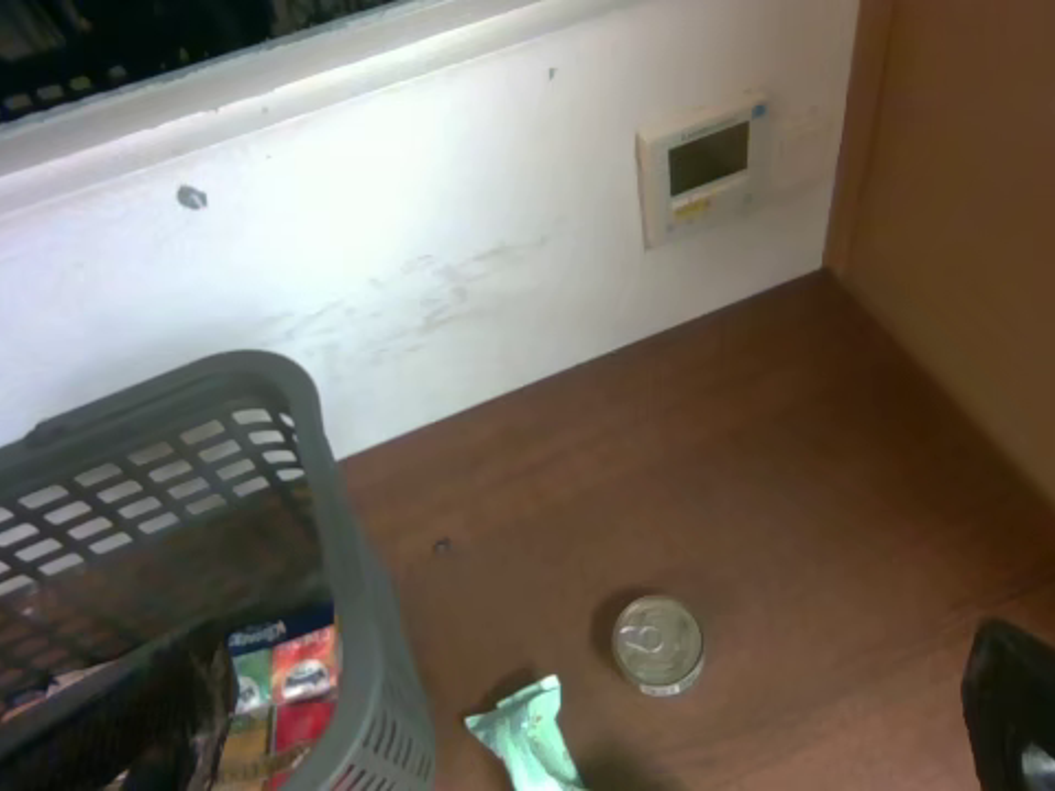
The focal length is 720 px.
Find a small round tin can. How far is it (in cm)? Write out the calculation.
Location: (658, 640)
Opposite edges: (658, 596), (658, 695)
Span in the image = 695 − 596 = 99 px
Actual span ≈ 7.7 cm
Distance = focal length × actual span / span in the image = 720 × 7.7 / 99 = 56.0 cm
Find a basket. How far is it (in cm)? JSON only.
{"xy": [154, 519], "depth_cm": 53.5}
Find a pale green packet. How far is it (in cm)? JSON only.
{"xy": [519, 732], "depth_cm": 53.4}
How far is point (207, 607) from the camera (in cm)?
62.1
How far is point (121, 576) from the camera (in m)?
0.56
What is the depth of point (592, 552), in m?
0.67
